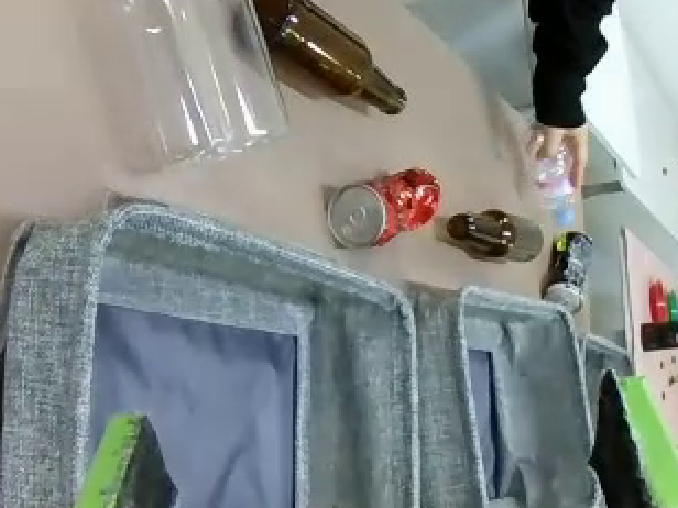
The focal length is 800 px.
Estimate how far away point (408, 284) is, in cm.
72.7
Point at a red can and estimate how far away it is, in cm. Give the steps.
Location: (368, 214)
Opposite edges: (377, 180), (392, 237)
Size in the image = sqrt((392 - 377)**2 + (237 - 180)**2) = 59 px
Actual size ~ 4.6 cm
Distance from the camera = focal length * actual size / size in the image = 800 * 4.6 / 59 = 62.4 cm
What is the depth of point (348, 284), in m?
0.512
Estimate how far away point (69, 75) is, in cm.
42.6
